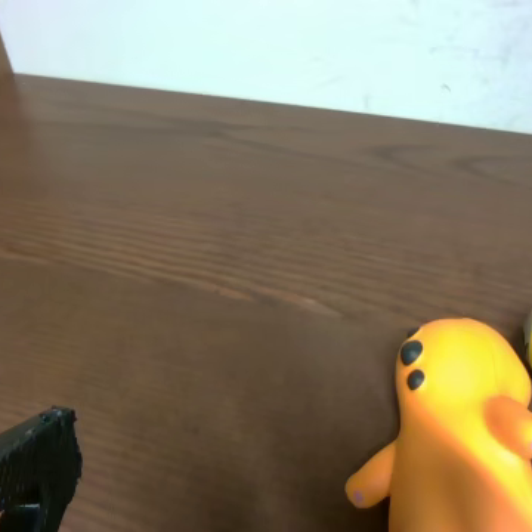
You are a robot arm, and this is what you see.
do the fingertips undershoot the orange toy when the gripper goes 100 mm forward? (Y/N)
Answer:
N
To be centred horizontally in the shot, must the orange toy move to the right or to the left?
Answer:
Left
